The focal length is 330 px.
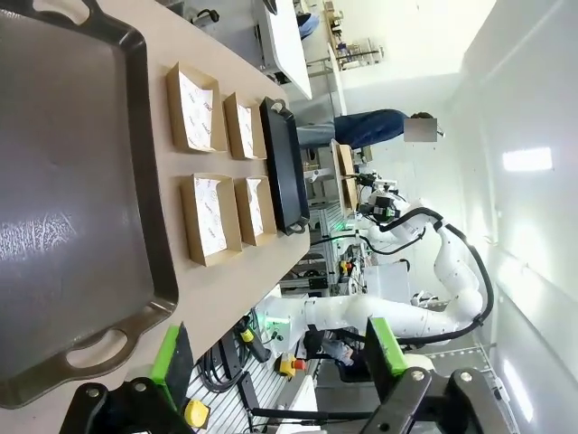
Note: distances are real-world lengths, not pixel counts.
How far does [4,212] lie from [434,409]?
32.6 cm

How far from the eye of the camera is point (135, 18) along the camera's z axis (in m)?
0.387

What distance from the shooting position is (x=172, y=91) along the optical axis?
465 mm

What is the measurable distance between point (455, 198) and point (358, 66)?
234.8 centimetres

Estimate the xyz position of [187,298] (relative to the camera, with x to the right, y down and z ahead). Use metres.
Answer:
(-0.152, 0.116, 0.467)

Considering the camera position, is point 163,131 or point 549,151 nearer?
point 163,131

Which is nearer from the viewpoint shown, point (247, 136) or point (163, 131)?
point (163, 131)

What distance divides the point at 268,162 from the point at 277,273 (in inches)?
11.62

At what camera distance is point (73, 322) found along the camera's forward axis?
26.7 cm

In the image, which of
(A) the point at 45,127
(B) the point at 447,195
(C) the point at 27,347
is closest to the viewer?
(C) the point at 27,347

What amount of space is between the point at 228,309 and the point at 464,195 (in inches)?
176.69

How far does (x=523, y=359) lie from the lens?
243.8cm

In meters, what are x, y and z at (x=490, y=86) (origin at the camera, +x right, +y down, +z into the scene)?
(2.192, -1.463, 2.855)

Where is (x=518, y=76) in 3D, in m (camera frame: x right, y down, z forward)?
(2.069, -1.302, 2.208)

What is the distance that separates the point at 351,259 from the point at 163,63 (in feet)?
9.022

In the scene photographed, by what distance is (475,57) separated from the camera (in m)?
3.077

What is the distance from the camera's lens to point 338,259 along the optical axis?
8.824 ft

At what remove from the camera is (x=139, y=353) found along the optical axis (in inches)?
13.75

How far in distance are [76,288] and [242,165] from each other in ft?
1.608

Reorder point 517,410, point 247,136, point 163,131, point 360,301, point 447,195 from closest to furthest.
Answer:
point 163,131
point 247,136
point 360,301
point 517,410
point 447,195

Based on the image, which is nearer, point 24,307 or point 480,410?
point 480,410

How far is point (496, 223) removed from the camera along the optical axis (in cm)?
321.4

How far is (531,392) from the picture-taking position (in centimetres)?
213.2
